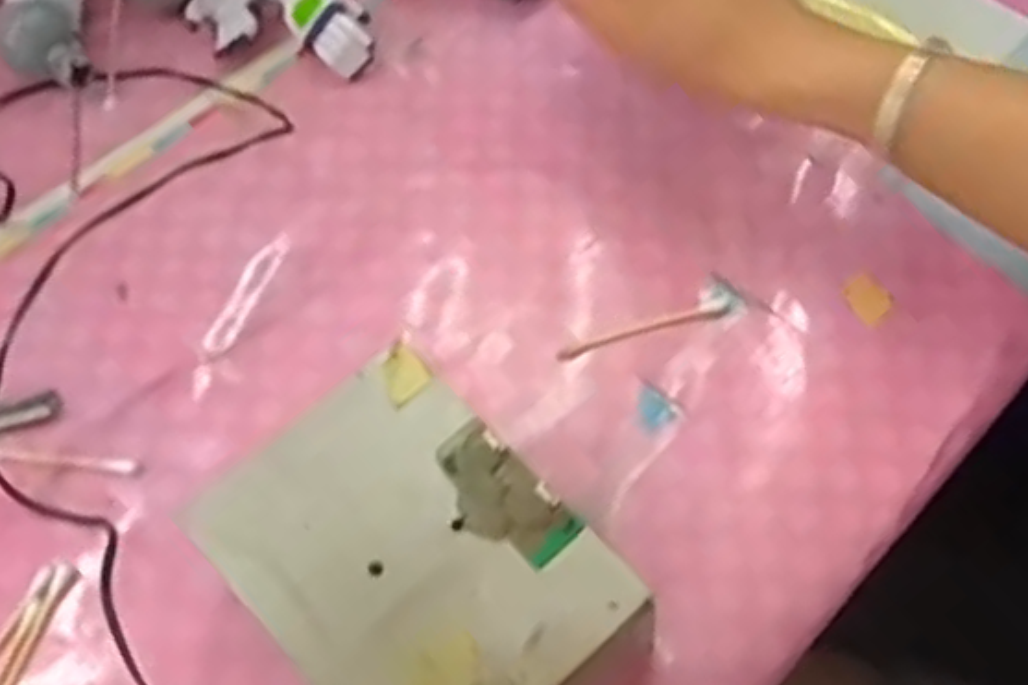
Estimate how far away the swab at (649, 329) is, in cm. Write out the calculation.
Edge pixels: (555, 358), (727, 310)
Real size: about 7.1 cm
Size in pixels = sqrt((727 - 555)^2 + (358 - 310)^2) = 179 px
Focal length: about 1070 px
Depth = focal length * real size / size in pixels = 1070 * 7.1 / 179 = 42.4 cm
